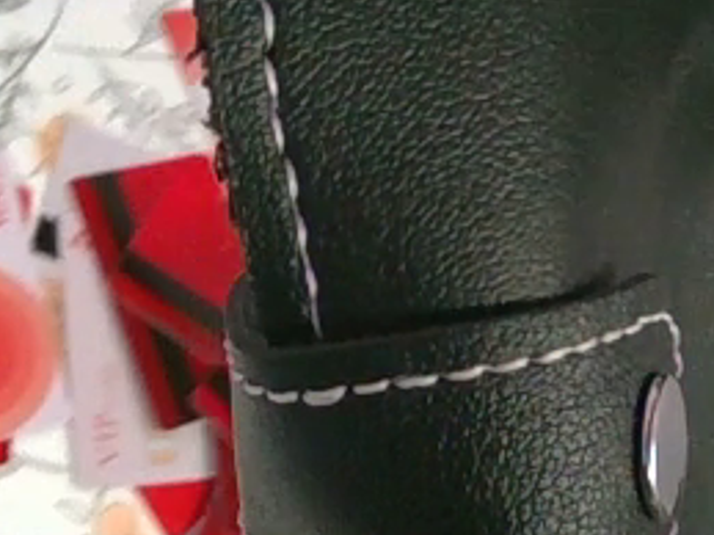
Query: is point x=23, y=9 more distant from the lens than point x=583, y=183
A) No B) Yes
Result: B) Yes
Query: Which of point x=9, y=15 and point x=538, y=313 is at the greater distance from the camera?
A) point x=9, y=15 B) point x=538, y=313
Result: A) point x=9, y=15
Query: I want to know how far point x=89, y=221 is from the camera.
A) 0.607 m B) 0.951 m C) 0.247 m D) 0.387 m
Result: D) 0.387 m
